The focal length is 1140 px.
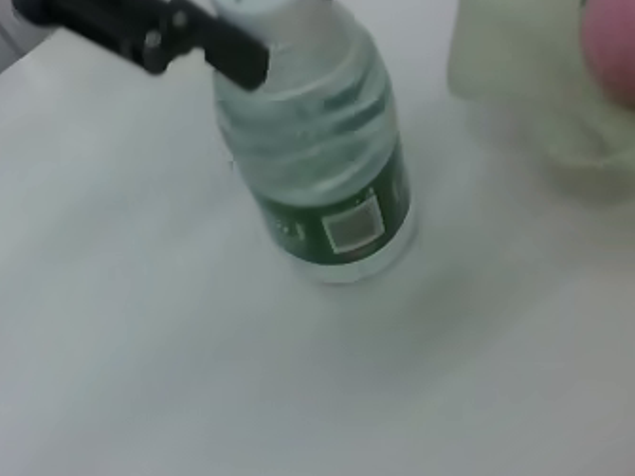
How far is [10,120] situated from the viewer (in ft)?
2.46

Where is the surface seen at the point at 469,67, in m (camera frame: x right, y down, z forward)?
(0.058, -0.065, 0.445)

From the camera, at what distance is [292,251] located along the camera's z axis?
45.7 centimetres

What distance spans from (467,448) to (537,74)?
16.0 centimetres

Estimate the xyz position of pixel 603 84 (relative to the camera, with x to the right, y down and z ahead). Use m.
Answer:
(0.111, -0.060, 0.457)

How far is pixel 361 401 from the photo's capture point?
0.42 m

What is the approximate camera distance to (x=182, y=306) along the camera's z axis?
1.688ft

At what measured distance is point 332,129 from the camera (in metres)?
0.39

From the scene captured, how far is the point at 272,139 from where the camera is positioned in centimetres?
38.9

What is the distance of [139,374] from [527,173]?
0.605 feet

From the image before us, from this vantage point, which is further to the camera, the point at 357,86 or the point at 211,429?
the point at 211,429

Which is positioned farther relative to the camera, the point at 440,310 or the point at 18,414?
the point at 18,414

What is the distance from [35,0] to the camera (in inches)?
12.15

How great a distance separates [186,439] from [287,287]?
81mm

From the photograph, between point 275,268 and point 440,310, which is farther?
point 275,268

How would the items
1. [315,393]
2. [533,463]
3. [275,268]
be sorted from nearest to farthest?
[533,463]
[315,393]
[275,268]

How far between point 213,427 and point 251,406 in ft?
0.06

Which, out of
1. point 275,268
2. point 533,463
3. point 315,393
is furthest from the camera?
point 275,268

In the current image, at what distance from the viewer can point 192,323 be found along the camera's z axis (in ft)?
1.65

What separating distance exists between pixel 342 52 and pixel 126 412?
19.3 centimetres

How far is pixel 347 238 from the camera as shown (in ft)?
1.42

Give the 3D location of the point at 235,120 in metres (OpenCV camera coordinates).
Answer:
(-0.027, -0.040, 0.386)

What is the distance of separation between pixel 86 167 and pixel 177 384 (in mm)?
215
